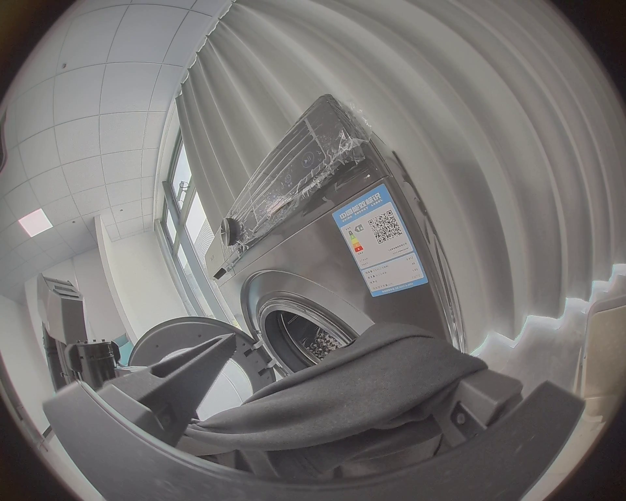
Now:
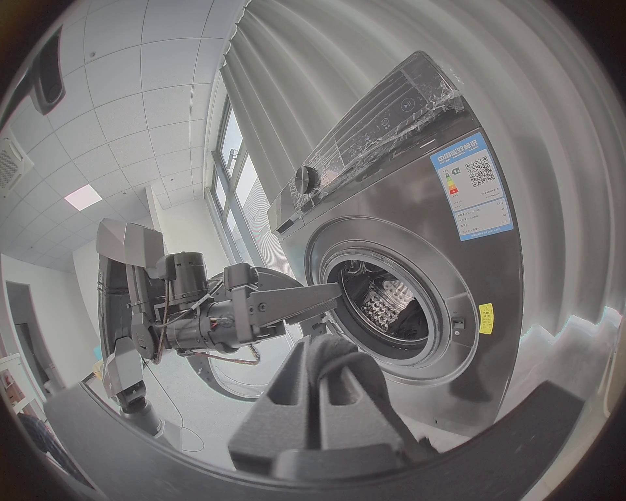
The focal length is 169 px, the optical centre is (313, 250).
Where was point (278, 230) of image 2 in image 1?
[215, 276]
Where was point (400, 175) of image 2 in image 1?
[307, 233]
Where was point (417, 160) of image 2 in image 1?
[320, 218]
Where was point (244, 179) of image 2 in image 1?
[194, 213]
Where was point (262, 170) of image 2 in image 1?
[208, 206]
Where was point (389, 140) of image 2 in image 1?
[292, 198]
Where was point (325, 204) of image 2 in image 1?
[248, 257]
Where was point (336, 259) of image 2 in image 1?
[267, 308]
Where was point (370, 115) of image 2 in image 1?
[277, 171]
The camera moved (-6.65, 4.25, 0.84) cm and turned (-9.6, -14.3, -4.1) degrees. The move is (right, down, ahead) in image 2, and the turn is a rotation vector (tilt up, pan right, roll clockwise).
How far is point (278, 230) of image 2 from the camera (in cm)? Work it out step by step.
In image 1: (215, 276)
Lens distortion: too large to triangulate
Estimated depth ~ 53.6 cm
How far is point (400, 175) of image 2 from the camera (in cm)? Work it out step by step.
In image 1: (307, 233)
Lens distortion: too large to triangulate
Estimated depth ~ 19.7 cm
